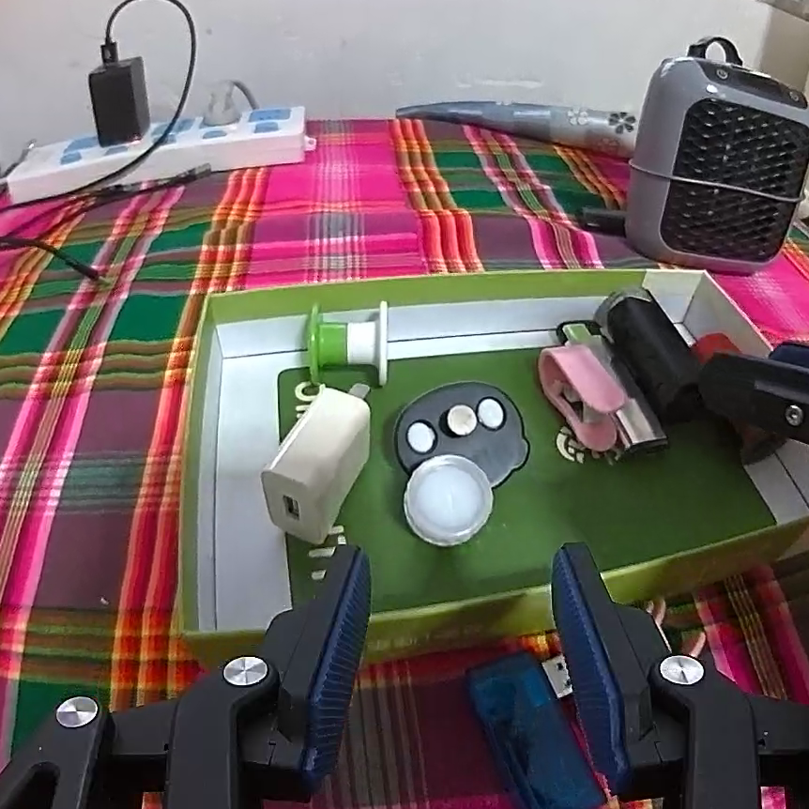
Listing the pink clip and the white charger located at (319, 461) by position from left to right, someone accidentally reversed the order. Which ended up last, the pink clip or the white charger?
the white charger
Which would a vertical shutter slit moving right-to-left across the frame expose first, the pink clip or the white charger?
the pink clip
